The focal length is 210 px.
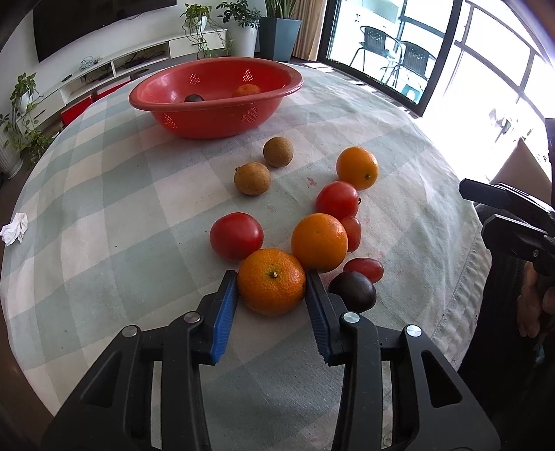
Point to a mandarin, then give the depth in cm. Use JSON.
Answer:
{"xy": [271, 282], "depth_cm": 10.4}

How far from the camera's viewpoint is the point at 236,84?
26.7 centimetres

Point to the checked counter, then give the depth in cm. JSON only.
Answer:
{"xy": [103, 194], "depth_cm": 15.7}

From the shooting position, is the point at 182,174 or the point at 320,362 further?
the point at 182,174

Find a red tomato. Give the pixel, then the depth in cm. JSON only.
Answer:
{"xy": [237, 236], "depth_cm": 12.0}

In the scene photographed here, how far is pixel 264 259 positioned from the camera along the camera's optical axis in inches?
4.40

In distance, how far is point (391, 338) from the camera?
6.7cm

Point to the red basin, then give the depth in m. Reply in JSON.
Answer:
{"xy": [215, 115], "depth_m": 0.162}

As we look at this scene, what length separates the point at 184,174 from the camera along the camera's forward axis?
0.178 m

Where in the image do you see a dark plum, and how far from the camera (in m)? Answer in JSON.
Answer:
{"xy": [353, 290], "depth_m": 0.107}

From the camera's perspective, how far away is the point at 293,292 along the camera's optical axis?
10.5 centimetres

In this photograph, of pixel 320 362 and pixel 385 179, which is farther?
pixel 385 179

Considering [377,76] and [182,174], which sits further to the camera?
[377,76]

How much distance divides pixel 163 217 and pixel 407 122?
1.296 ft

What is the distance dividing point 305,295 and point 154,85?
0.285 m

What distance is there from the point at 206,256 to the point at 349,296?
0.305ft

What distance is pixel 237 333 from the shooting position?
112 millimetres

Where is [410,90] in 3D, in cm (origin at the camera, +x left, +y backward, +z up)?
(-152.7, -163.2, 143.3)

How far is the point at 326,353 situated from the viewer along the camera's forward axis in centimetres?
6.9

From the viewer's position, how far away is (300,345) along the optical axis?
0.361ft

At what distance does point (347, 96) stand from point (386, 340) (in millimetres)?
384

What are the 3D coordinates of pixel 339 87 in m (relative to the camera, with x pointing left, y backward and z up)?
(-0.137, -0.348, 0.267)
